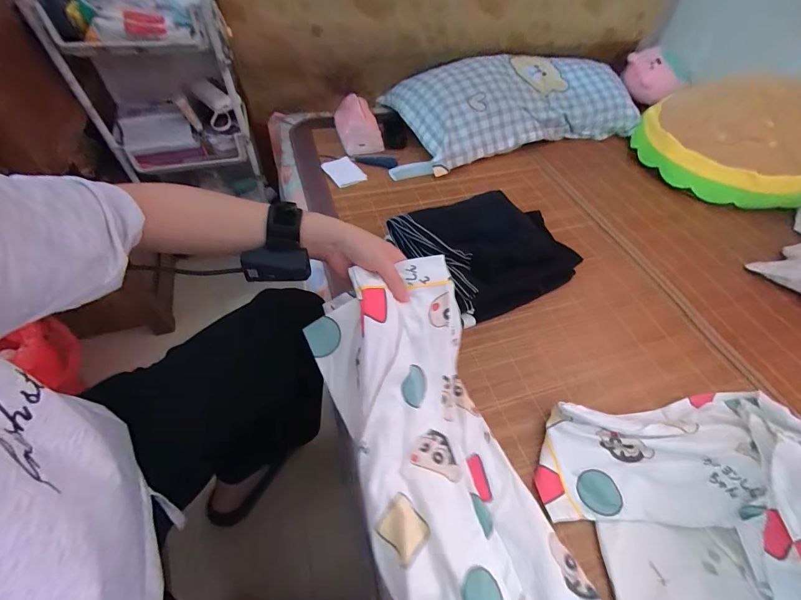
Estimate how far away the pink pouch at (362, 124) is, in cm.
85.8
